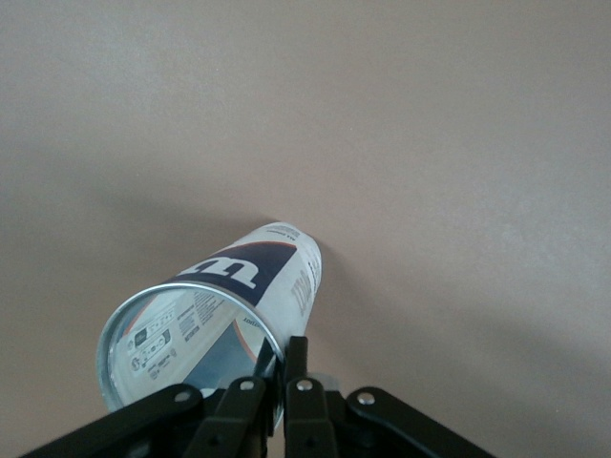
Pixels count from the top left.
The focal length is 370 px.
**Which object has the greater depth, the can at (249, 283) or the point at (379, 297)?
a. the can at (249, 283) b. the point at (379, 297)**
b. the point at (379, 297)

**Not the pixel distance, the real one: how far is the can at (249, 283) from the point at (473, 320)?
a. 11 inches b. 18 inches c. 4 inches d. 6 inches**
a. 11 inches

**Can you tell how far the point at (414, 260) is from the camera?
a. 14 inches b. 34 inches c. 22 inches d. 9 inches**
a. 14 inches

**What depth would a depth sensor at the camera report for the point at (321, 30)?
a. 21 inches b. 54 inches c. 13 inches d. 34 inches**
c. 13 inches

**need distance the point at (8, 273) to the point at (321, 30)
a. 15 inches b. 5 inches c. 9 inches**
a. 15 inches

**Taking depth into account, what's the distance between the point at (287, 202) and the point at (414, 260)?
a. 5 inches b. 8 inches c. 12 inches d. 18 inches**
a. 5 inches

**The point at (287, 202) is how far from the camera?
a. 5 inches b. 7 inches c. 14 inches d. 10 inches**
c. 14 inches

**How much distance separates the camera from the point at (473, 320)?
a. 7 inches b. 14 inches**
b. 14 inches

